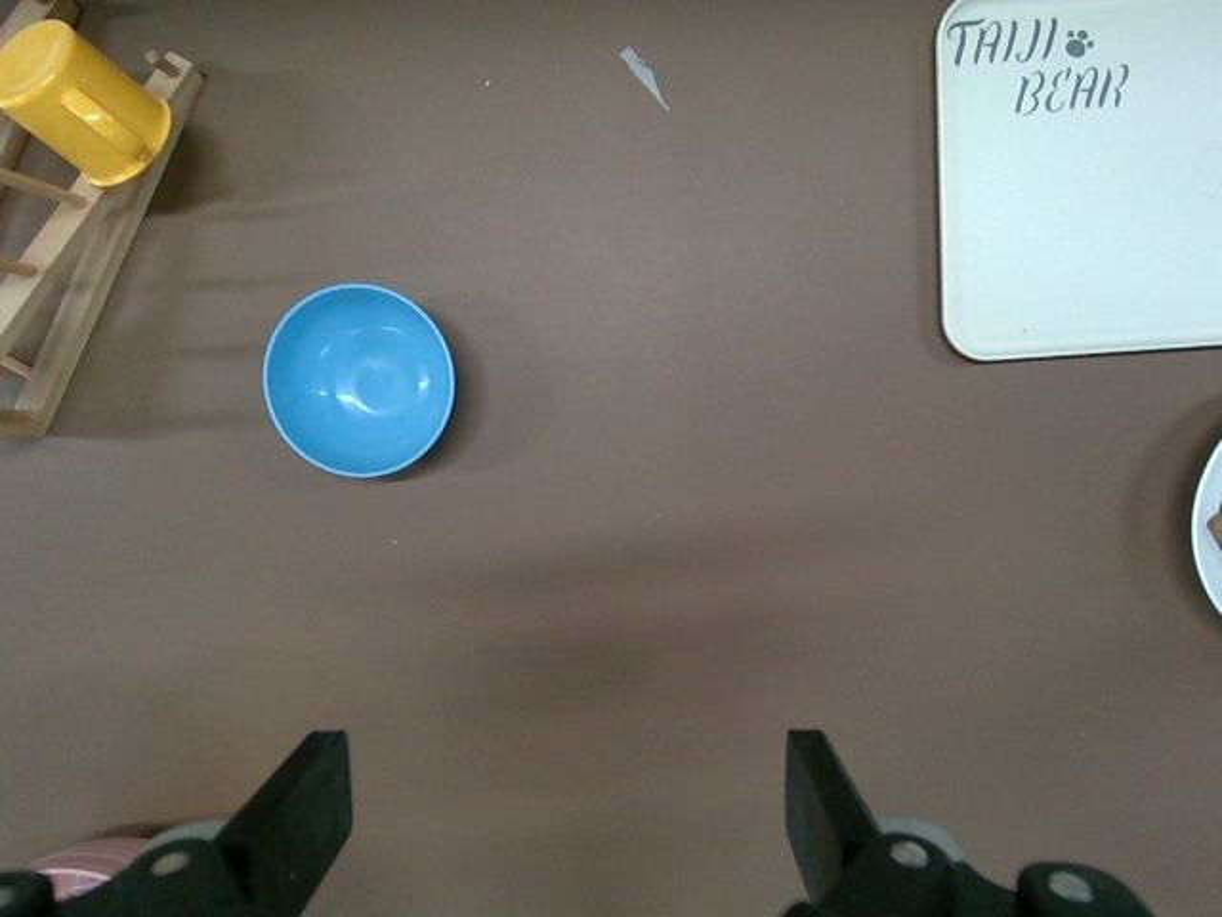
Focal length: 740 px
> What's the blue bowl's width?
about 134 mm
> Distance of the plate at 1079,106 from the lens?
about 539 mm
